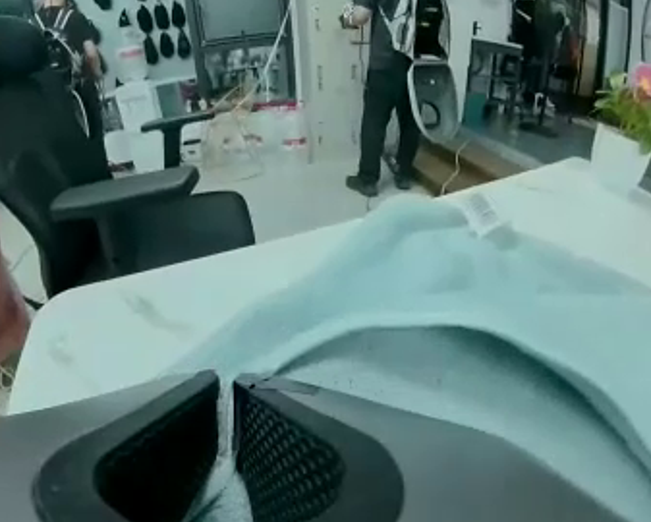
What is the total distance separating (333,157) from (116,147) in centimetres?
207.3

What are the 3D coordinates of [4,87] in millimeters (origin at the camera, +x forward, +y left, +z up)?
(323, 694, 398)

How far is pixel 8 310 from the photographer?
0.520 metres

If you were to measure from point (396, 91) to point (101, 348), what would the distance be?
195.2 centimetres

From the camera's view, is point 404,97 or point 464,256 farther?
point 404,97

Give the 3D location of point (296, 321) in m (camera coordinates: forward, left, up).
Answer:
(0.144, 0.013, -0.030)

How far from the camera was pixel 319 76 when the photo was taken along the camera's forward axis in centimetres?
207.2

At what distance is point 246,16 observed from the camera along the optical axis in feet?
6.998

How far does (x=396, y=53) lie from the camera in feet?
4.887

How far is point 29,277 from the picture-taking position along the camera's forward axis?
108.0cm

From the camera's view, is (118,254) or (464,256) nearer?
(464,256)

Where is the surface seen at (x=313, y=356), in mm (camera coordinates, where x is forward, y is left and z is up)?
(137, 4, -45)

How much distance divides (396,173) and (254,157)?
1.187 meters

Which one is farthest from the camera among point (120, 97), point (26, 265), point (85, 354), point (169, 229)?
point (120, 97)

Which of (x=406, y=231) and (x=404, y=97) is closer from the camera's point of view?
(x=406, y=231)

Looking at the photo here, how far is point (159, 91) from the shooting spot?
226.4cm

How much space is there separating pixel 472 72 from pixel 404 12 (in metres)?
1.718

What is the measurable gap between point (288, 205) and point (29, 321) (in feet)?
5.106

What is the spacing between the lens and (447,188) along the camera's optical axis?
6.156 feet

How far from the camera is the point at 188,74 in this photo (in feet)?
7.460

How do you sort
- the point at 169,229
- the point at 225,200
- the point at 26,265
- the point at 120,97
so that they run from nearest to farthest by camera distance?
1. the point at 169,229
2. the point at 225,200
3. the point at 26,265
4. the point at 120,97

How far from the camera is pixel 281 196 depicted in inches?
78.06

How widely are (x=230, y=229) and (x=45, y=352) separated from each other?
0.704 meters
